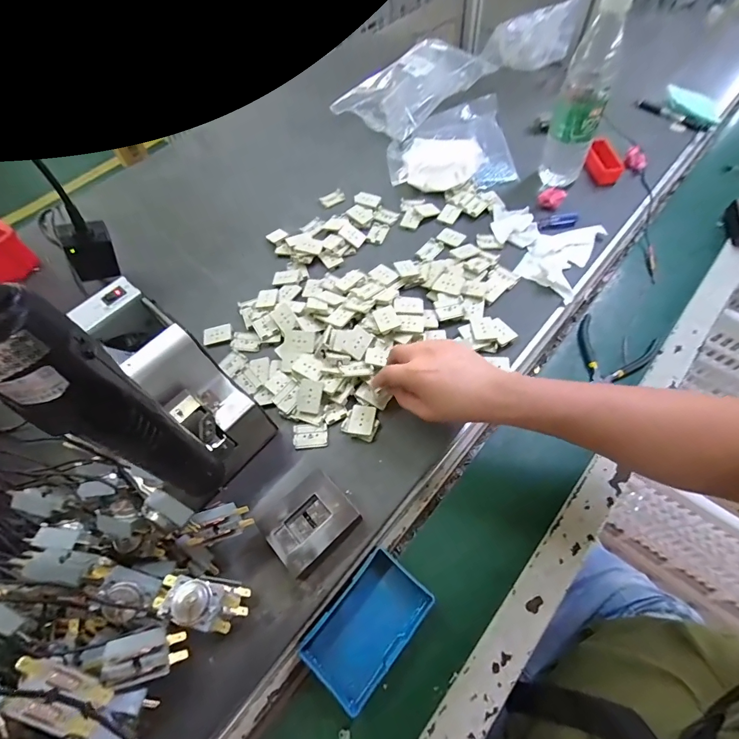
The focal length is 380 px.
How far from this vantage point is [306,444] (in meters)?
0.428

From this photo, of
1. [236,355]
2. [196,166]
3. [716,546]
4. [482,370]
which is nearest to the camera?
[482,370]

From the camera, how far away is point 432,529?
47.2 cm

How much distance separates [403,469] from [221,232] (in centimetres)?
47.0

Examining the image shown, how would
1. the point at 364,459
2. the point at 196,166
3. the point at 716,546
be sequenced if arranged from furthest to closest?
the point at 196,166 → the point at 716,546 → the point at 364,459

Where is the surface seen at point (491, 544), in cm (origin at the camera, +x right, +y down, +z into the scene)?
(14.5, 20.8, 45.4)

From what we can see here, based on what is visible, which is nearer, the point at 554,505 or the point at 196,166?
the point at 554,505

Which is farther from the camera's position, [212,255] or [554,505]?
[212,255]

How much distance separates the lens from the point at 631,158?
0.581m

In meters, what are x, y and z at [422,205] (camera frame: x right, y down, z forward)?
(0.082, -0.254, 0.589)

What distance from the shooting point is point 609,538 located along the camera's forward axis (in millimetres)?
747

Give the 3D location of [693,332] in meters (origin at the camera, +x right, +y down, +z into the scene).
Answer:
(0.411, -0.047, 0.485)

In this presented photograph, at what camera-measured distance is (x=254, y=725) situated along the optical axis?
33.5 centimetres

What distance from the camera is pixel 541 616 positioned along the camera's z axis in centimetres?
35.9

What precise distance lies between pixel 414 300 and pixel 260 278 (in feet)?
0.775

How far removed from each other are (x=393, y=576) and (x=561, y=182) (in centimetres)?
59.6

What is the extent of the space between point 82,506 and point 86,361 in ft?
0.928

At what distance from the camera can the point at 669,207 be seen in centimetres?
60.3

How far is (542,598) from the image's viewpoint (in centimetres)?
36.5

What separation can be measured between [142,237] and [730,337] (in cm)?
100.8

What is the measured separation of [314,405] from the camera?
436 millimetres

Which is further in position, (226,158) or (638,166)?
(226,158)

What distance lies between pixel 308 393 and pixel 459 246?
1.007 ft
